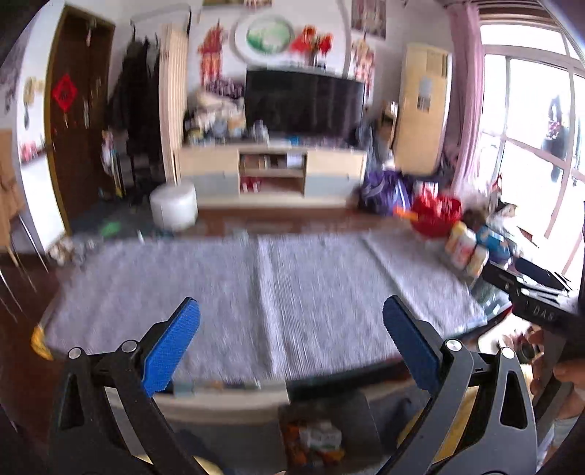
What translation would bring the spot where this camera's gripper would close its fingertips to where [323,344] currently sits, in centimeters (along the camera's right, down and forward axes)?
(5.0, 15.1, 21.9)

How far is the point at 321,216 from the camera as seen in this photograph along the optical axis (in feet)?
5.640

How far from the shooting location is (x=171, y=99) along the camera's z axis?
122.8cm

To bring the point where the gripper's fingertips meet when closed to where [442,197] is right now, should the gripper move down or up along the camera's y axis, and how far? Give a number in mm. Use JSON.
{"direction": "up", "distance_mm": 183}

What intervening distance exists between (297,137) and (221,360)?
6.332 ft

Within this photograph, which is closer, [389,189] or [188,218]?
[188,218]

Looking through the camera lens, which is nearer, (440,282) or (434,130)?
(440,282)

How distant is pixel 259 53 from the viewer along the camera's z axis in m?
1.552

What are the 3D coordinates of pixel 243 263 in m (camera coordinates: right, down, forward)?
(-0.119, 0.066, 0.526)

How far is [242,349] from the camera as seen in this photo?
32.9cm

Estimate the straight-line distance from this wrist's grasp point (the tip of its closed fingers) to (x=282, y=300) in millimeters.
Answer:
319

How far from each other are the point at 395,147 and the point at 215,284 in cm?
204.8

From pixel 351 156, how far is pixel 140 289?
1.663 m

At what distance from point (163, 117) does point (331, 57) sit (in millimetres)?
1609

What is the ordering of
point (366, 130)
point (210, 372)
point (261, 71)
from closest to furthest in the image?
point (210, 372), point (261, 71), point (366, 130)

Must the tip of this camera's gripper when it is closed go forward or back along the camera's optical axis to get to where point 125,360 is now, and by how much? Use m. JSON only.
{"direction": "back", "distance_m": 0.075}

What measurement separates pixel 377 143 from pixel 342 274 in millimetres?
1709

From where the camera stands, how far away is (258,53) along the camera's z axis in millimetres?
1552

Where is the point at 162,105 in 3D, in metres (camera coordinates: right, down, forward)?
(-0.910, -0.903, 1.183)

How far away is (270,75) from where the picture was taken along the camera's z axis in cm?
158.2

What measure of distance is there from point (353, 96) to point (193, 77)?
1510 millimetres

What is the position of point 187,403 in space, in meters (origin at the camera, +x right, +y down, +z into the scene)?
(-0.227, 0.359, 0.339)

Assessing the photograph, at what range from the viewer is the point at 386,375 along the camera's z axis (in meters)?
0.449

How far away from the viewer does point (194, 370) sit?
280mm

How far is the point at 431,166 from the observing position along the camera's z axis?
1.752m

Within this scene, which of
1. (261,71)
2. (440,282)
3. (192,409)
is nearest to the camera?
(192,409)

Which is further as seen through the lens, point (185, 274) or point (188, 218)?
point (188, 218)
